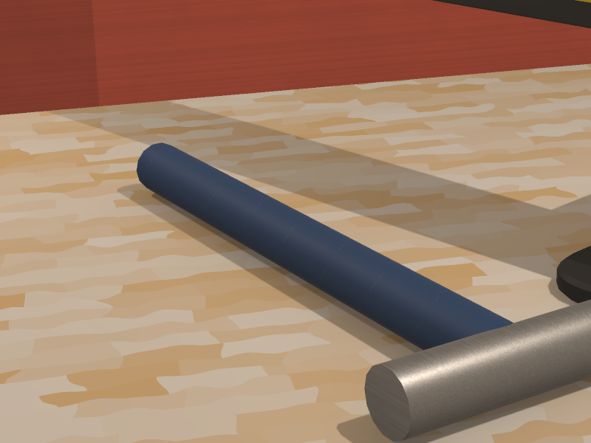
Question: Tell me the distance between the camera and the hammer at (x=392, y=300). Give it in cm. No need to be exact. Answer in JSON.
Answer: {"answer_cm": 55}

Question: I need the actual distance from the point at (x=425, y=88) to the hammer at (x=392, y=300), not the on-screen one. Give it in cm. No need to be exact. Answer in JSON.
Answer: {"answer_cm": 38}

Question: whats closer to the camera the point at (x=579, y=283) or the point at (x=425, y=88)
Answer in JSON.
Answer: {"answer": "point at (x=579, y=283)"}

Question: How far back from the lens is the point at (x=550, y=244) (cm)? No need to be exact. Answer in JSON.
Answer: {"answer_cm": 66}

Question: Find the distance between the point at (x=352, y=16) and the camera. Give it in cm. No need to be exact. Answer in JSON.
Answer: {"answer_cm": 98}

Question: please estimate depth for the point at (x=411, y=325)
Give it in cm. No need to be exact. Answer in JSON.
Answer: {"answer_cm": 54}

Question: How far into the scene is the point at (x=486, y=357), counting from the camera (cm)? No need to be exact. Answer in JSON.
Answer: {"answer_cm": 49}

